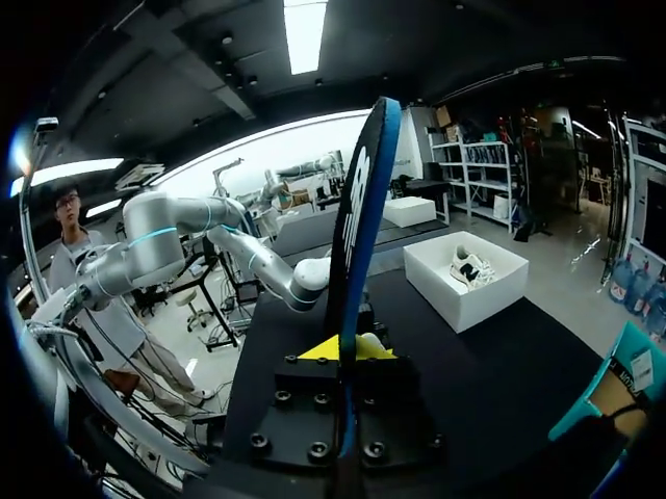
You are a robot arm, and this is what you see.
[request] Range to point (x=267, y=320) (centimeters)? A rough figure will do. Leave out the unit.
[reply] 81
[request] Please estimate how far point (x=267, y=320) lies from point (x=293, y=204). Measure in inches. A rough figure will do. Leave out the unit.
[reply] 149
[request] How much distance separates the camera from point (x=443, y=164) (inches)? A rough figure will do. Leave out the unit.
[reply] 162
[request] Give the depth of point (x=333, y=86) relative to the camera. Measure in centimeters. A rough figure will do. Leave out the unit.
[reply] 373
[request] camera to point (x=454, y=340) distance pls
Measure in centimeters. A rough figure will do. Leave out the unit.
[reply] 52
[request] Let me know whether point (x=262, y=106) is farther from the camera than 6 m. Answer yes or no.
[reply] No.
